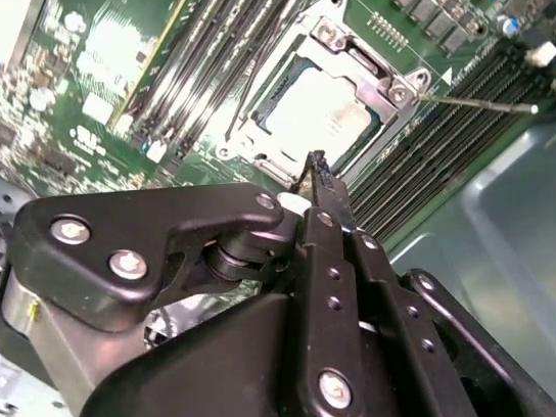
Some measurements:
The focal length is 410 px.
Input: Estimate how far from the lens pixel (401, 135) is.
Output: Roughly 216 mm
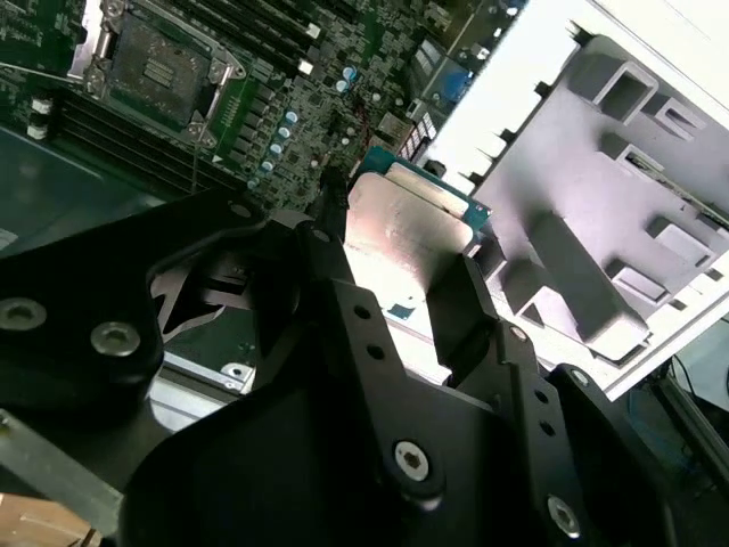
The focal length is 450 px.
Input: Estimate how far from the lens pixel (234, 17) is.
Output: Roughly 286 mm
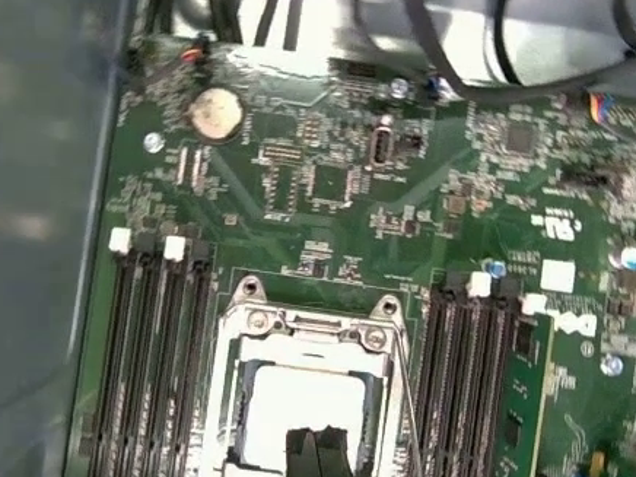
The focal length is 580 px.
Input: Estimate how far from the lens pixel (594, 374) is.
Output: Roughly 243 mm
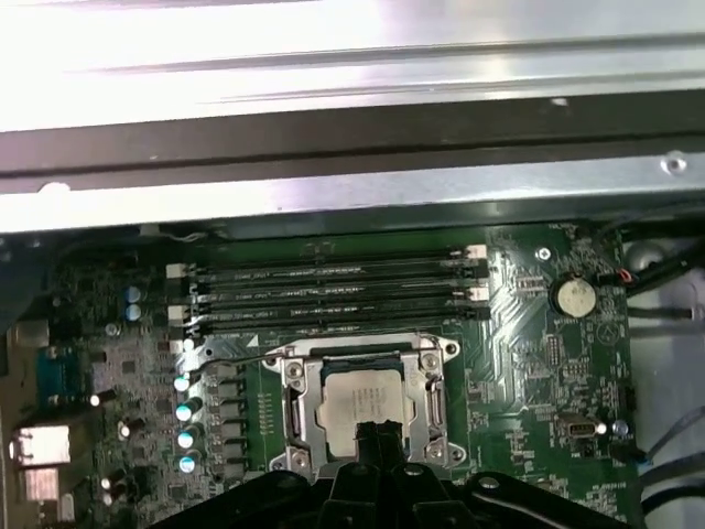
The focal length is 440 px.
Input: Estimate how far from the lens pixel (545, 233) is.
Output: Roughly 232 mm
